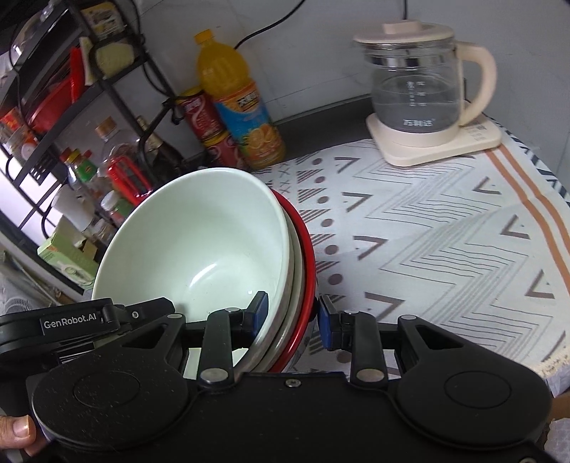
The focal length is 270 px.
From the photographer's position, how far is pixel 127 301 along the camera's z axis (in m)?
0.164

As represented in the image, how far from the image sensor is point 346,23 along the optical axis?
34.4cm

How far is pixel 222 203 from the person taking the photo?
0.172m

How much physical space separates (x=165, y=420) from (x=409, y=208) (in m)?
0.338

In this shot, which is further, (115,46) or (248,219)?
(115,46)

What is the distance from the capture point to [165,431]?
0.036 m

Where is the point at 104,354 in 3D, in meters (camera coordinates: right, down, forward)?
(-0.051, 0.032, 0.054)

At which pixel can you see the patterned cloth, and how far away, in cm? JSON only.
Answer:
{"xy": [427, 231], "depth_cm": 29.0}

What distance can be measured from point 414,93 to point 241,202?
27.1cm

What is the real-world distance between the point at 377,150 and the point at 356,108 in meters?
0.120

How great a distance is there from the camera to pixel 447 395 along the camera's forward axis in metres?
0.044

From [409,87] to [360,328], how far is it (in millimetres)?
316

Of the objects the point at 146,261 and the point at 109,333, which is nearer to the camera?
the point at 109,333

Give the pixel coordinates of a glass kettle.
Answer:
[416,89]

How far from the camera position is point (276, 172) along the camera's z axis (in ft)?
1.490

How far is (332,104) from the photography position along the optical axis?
46.9cm

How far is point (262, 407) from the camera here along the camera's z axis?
0.047 m

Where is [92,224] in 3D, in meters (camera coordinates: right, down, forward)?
(-0.415, -0.022, 0.436)

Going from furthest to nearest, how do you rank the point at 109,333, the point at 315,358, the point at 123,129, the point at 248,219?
the point at 123,129 → the point at 315,358 → the point at 248,219 → the point at 109,333
